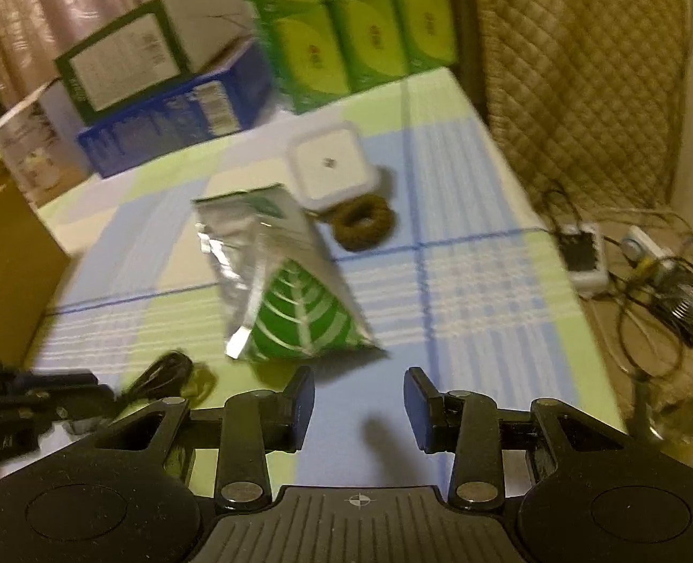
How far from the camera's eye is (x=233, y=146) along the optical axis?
47.1 centimetres

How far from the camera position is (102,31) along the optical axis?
369 mm

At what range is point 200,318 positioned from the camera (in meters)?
0.29

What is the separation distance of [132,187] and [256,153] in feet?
0.64

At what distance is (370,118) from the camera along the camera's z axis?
0.43m

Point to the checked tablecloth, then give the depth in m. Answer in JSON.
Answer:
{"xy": [467, 296], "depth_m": 0.239}

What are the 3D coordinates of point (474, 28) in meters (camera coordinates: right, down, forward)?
(0.191, -0.384, 0.497)

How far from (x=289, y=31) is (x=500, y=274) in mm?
375

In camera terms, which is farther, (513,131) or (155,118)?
(513,131)

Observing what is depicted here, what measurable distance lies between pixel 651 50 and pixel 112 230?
2.818 feet

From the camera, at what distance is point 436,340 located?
8.85 inches

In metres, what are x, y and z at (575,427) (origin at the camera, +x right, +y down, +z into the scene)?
(0.050, 0.032, 0.074)

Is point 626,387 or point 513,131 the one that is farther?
point 513,131

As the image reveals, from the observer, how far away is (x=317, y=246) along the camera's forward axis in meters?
0.27

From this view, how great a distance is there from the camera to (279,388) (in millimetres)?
229

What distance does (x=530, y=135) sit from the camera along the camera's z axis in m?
0.58

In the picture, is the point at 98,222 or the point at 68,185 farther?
the point at 68,185

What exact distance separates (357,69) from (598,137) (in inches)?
17.50
